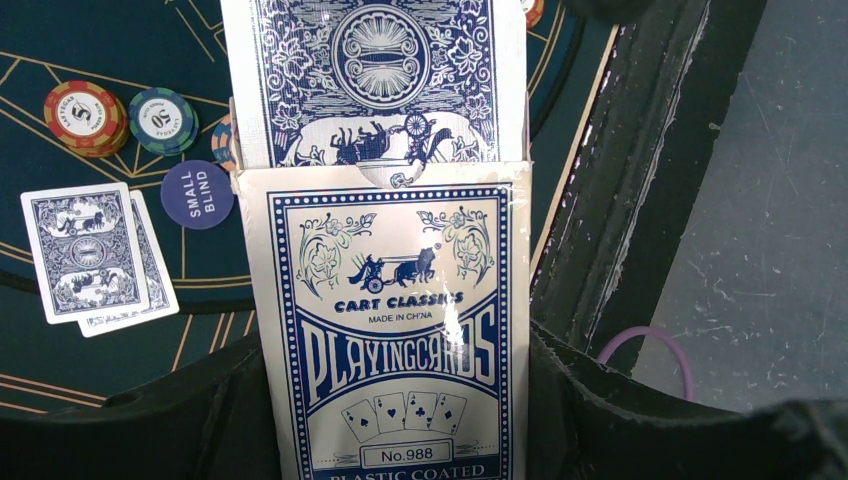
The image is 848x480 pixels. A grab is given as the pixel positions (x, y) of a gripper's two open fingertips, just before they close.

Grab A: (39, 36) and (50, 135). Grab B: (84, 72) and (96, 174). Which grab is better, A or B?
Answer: B

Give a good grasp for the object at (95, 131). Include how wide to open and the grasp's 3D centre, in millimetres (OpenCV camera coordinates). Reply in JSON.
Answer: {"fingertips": [[121, 59], [139, 180]], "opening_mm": 78, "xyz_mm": [-197, -81, 279]}

